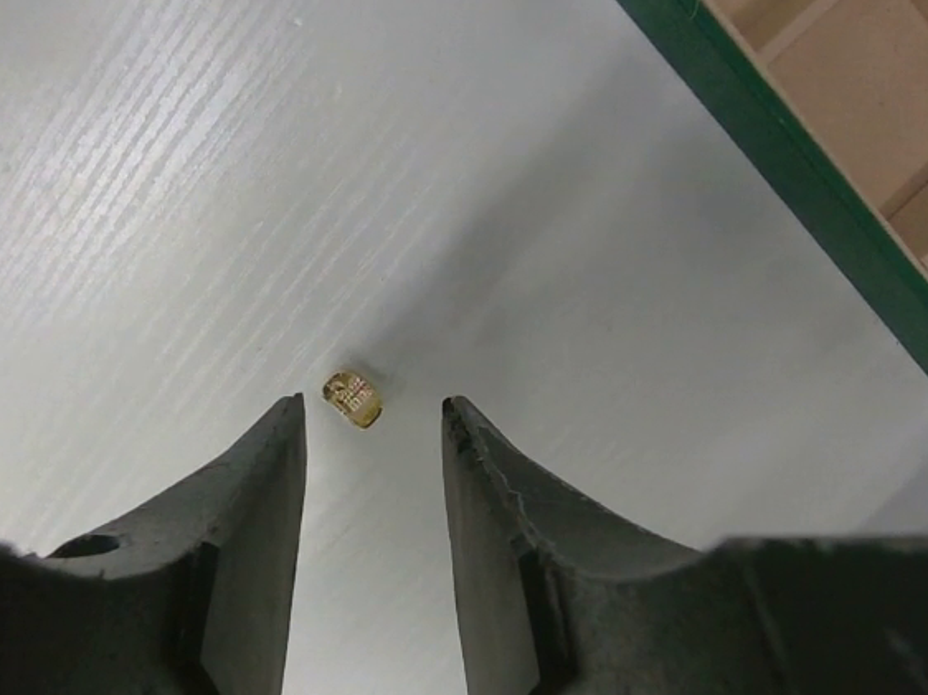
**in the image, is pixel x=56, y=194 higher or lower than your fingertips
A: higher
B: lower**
A

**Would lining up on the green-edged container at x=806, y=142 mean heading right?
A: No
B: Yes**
B

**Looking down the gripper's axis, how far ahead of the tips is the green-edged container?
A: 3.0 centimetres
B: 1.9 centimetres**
A

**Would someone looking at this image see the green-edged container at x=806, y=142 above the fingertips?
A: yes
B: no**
A

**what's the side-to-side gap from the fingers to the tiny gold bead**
0.4 centimetres to the left

